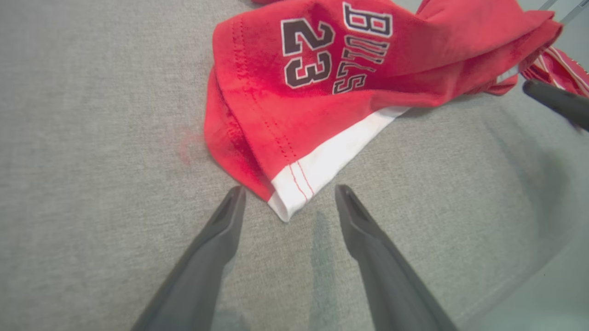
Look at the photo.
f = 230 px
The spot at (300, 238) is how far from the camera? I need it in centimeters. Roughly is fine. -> 12 centimeters.
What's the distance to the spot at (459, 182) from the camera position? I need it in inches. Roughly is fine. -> 7 inches.
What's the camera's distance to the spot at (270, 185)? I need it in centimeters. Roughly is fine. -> 12 centimeters.
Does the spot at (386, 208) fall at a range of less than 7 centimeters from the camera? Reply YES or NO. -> NO.
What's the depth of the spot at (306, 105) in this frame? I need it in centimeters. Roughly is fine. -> 14 centimeters.
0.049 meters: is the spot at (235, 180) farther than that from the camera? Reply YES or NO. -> YES.
